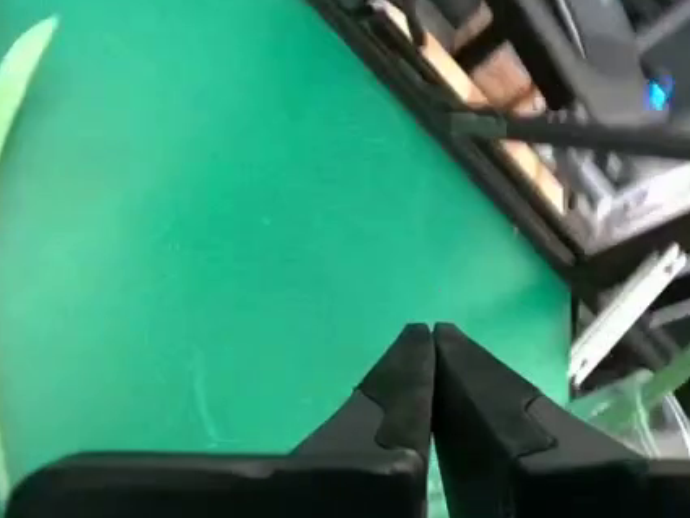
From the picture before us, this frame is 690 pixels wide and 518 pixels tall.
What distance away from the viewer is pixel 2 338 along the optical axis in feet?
0.636

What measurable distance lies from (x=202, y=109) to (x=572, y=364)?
1.230ft

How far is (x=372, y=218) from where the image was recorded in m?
0.378

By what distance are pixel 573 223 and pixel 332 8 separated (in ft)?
1.048

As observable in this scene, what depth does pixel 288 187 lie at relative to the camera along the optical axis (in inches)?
13.02

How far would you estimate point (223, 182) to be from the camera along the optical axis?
295 millimetres

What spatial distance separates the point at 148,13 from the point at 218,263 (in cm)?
16.0

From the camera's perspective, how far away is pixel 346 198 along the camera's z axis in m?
0.367

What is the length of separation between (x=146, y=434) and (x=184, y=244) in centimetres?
9.2

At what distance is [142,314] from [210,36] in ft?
0.649

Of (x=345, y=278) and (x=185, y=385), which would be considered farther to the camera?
(x=345, y=278)

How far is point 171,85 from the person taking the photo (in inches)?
11.75

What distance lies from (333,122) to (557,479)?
37.0 centimetres

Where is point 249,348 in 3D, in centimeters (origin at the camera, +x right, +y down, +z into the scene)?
(-4.7, 4.4, 26.3)

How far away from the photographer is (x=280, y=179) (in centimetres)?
32.9

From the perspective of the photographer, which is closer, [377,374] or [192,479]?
[192,479]

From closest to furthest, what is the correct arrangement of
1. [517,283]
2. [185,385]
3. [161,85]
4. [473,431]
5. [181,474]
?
1. [181,474]
2. [473,431]
3. [185,385]
4. [161,85]
5. [517,283]

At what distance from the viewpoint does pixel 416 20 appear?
47.8 centimetres

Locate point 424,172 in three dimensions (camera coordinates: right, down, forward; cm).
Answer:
(7.0, -7.5, 45.6)

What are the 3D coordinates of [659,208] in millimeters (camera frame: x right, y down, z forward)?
(298, -48, 481)

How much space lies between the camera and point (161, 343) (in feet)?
0.766

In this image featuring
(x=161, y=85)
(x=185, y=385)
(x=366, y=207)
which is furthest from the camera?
(x=366, y=207)

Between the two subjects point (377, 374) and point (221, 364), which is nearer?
point (377, 374)
